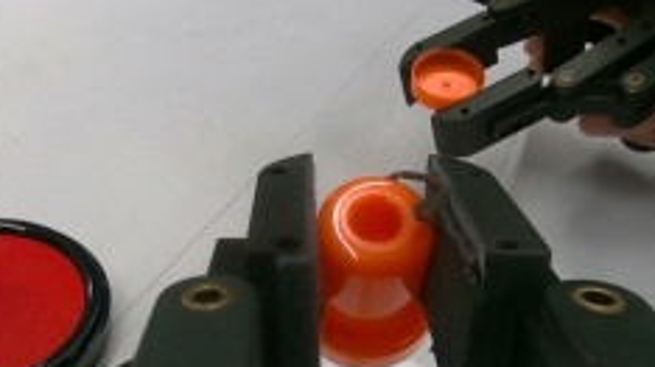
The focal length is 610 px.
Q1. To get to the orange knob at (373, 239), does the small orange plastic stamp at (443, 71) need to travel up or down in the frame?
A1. Down

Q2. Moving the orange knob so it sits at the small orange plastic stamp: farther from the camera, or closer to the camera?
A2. Farther

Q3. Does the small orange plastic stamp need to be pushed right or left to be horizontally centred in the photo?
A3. Left

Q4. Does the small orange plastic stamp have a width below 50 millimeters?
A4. Yep

